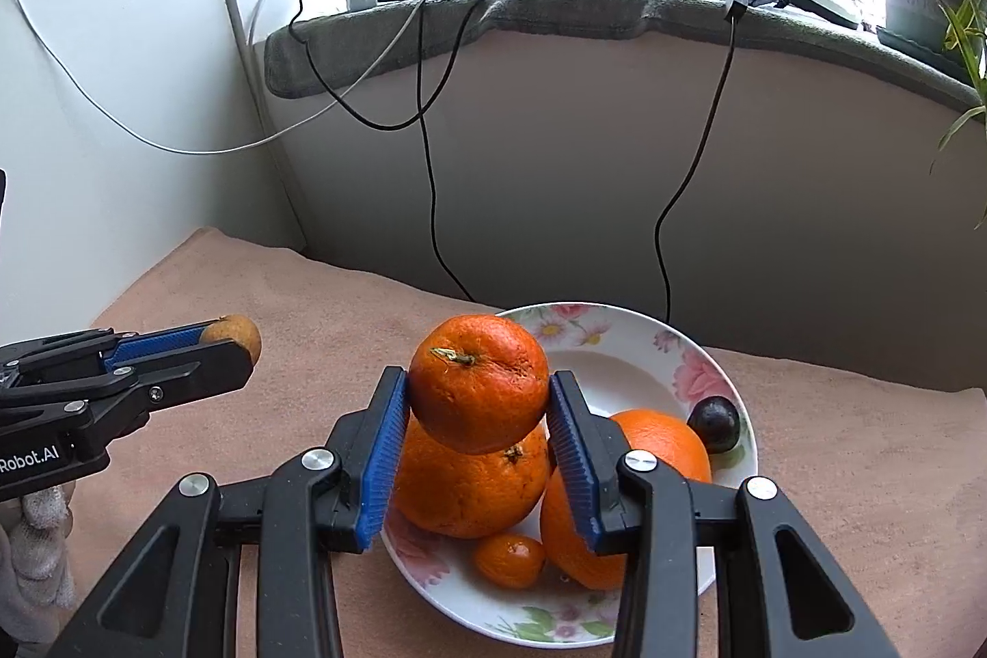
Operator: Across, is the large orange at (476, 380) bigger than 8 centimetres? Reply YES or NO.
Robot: NO.
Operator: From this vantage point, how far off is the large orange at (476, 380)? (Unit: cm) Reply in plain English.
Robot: Maybe 10.5 centimetres.
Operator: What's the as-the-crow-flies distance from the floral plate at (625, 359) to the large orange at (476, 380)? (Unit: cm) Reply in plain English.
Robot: 13.9 centimetres or so.
